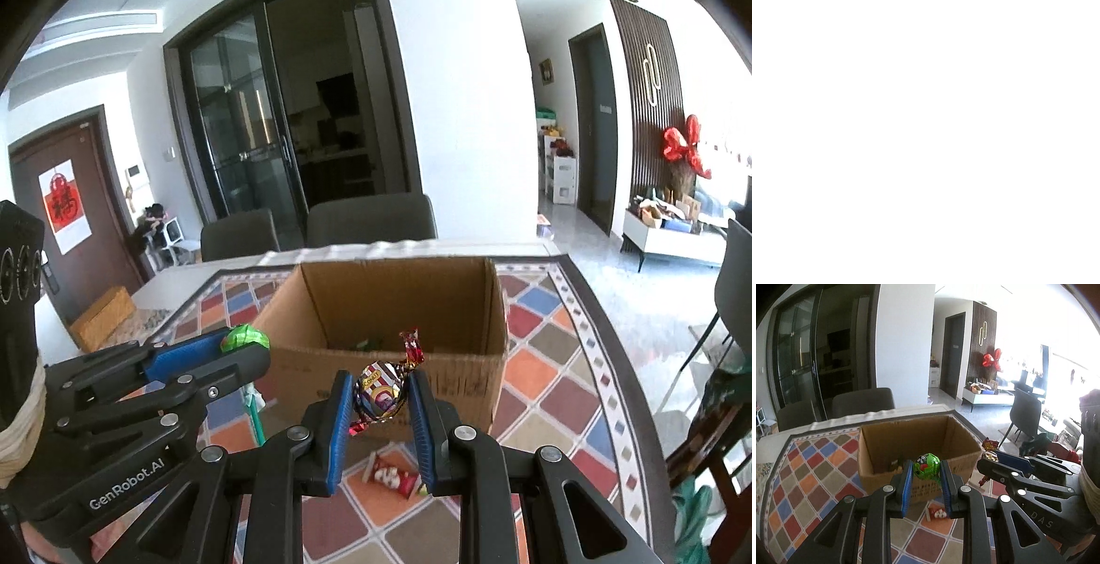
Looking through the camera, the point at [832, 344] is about 2.07m away.
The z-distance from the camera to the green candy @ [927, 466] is 0.11m.
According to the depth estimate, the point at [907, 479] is 0.09m from the camera.
